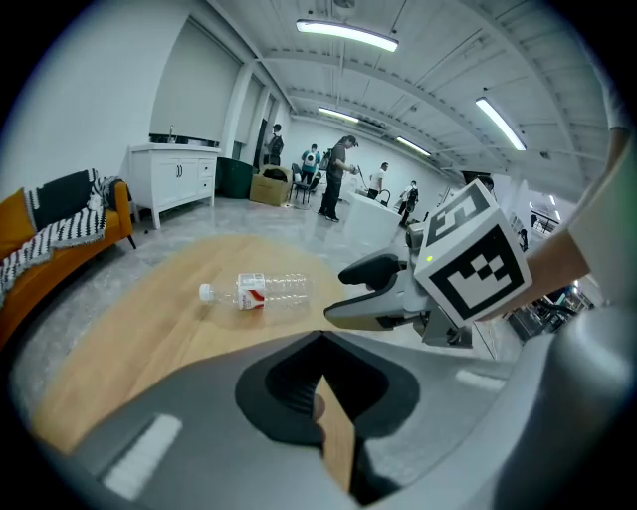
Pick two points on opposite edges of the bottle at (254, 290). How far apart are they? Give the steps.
Physical size: about 6.7 cm
Edge pixels: (254, 273), (254, 308)
Size in the image = 308 - 273 = 35 px
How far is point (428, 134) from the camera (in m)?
2.894
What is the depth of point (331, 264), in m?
1.403
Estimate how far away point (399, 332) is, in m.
0.895
